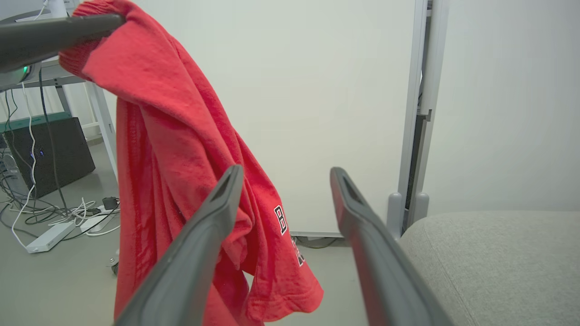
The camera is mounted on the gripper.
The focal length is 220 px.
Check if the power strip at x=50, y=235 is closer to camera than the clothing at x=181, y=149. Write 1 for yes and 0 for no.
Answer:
0
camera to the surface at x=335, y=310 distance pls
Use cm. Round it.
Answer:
62 centimeters
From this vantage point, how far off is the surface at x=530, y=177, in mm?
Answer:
632 millimeters
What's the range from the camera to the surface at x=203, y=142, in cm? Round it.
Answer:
14 centimeters
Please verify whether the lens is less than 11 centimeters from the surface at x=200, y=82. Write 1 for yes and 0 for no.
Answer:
0
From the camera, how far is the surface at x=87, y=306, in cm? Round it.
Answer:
67 centimeters
